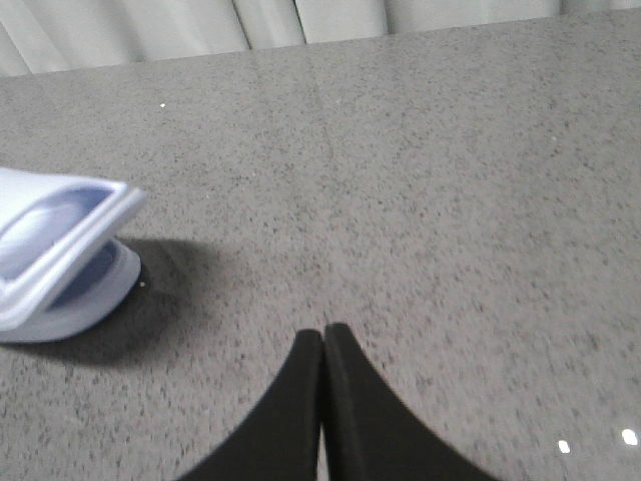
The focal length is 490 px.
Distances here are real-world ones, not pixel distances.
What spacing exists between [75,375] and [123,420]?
51 mm

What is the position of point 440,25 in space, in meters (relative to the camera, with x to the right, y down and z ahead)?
(0.121, -0.213, 0.515)

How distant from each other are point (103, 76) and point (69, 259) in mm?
510

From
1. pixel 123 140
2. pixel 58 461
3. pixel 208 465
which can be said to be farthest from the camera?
pixel 123 140

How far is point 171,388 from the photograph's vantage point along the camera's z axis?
0.845 feet

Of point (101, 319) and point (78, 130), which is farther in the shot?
point (78, 130)

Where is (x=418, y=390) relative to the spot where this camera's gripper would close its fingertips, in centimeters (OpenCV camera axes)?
(4.2, 4.1, 10.7)

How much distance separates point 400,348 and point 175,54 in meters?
0.561

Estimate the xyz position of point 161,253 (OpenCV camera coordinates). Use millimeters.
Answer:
(-114, 16, 344)

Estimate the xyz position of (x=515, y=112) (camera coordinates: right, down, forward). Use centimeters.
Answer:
(14.2, -8.8, 36.8)

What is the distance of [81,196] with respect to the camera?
26.4 centimetres

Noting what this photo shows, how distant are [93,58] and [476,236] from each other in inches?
25.66

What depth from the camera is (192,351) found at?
27.2 cm

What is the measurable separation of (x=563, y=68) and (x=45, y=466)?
17.27 inches

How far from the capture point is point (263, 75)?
0.532 meters

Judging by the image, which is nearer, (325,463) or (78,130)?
(325,463)

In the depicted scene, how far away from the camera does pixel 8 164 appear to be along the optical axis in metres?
0.514

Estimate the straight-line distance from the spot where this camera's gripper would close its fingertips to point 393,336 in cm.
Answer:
13.7

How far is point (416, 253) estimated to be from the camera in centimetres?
28.7

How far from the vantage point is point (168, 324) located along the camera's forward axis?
0.292m

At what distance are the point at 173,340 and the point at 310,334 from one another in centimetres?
19.5

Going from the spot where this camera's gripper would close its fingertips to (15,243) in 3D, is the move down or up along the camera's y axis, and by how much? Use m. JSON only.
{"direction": "up", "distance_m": 0.026}

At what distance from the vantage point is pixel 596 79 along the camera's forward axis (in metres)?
0.376

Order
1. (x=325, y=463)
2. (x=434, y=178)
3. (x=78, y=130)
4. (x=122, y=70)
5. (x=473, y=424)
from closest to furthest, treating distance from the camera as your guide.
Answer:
1. (x=325, y=463)
2. (x=473, y=424)
3. (x=434, y=178)
4. (x=78, y=130)
5. (x=122, y=70)

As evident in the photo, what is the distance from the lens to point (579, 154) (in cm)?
31.7

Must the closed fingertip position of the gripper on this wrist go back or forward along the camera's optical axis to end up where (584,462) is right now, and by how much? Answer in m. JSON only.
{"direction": "forward", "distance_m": 0.070}

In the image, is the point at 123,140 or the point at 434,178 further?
the point at 123,140
